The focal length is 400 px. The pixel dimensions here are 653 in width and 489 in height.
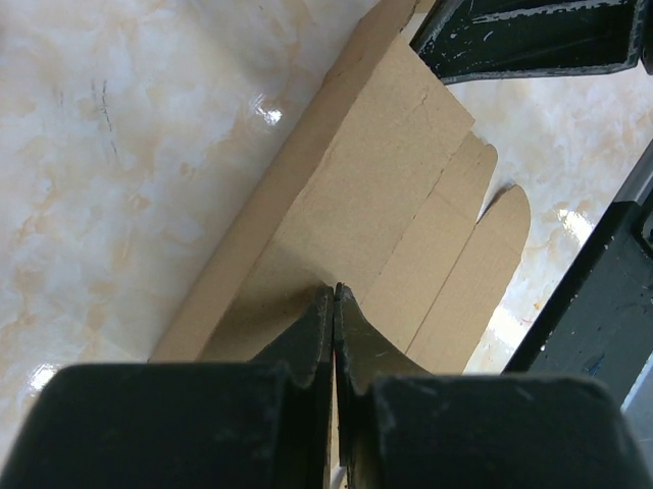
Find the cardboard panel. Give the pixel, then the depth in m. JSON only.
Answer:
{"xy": [388, 195], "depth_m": 0.155}

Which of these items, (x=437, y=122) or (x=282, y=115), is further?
(x=282, y=115)

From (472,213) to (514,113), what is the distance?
79 mm

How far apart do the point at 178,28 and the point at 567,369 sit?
0.37 metres

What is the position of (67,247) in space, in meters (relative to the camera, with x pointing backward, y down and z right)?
(-0.191, 0.001, -0.127)

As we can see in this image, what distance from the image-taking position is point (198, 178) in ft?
0.69

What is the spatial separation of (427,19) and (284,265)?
0.11m

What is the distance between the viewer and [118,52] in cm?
19.0

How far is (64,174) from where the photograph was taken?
7.36 inches

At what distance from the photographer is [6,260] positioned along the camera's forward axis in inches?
7.17

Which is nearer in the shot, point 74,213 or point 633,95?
point 74,213

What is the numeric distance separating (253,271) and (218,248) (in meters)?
0.09

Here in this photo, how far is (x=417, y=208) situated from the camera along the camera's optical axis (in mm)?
161

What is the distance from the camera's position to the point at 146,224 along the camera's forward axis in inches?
7.96

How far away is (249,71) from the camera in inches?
8.37

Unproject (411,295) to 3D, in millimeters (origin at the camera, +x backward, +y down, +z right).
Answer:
(-264, 34, 53)

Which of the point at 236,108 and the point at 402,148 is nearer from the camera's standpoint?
the point at 402,148

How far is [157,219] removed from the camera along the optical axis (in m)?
0.20
